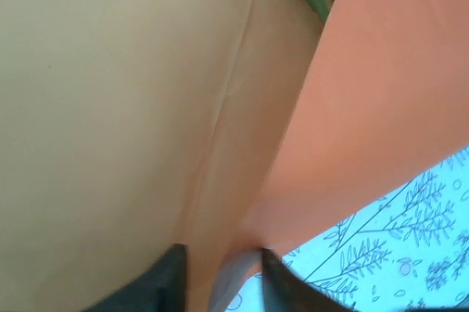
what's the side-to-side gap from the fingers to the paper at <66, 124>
6.1 cm to the left, roughly.

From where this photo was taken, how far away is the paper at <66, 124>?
Around 14.0 cm.

